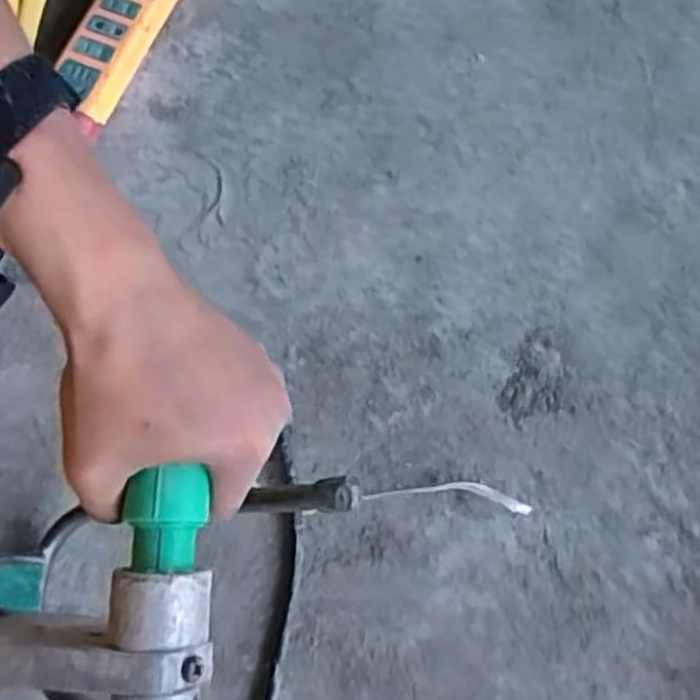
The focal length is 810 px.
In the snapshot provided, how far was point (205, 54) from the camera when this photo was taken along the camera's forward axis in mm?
647

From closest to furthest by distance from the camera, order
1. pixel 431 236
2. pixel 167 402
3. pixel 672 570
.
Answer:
pixel 167 402
pixel 672 570
pixel 431 236

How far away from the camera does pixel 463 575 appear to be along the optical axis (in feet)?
1.767

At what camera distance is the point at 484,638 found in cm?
52.7

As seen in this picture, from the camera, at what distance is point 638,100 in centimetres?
61.4

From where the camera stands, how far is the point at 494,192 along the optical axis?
1.970 ft

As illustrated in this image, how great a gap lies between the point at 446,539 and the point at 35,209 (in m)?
0.360

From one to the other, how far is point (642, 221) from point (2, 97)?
464 mm

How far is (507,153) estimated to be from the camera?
618 millimetres

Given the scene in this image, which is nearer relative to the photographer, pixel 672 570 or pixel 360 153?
pixel 672 570

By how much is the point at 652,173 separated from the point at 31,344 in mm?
481

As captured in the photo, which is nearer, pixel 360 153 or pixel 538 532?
pixel 538 532

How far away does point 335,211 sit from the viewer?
0.609 meters

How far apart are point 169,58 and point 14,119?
0.401 metres

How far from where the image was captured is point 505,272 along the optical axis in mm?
588

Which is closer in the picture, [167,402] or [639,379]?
[167,402]

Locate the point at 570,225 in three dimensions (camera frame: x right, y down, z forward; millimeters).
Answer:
(166, -94, 596)

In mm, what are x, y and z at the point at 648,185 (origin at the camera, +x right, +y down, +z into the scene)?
(226, -125, 599)

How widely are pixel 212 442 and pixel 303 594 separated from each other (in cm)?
25.4

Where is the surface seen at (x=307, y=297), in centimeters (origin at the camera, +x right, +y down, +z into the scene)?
(-3.1, -3.9, 59.1)

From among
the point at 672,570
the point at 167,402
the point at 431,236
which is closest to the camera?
the point at 167,402

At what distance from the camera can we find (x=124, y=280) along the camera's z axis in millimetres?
314

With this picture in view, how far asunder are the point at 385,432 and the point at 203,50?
0.345 meters
